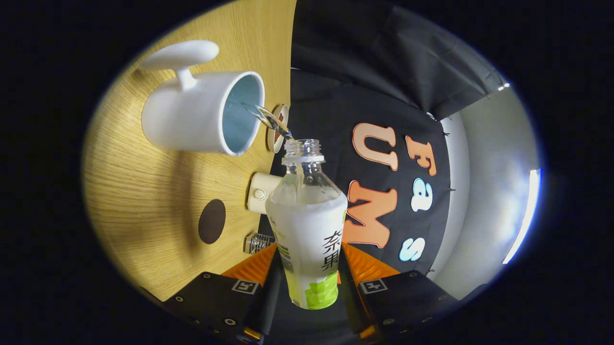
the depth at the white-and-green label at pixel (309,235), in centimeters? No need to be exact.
9 centimeters
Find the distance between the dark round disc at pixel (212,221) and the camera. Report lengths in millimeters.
219 millimeters
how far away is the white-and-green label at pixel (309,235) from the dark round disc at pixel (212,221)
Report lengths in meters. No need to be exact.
0.21 meters
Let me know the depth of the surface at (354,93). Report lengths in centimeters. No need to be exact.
83 centimeters
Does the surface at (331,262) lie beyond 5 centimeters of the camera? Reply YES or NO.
YES
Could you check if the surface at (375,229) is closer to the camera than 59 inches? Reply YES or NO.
YES
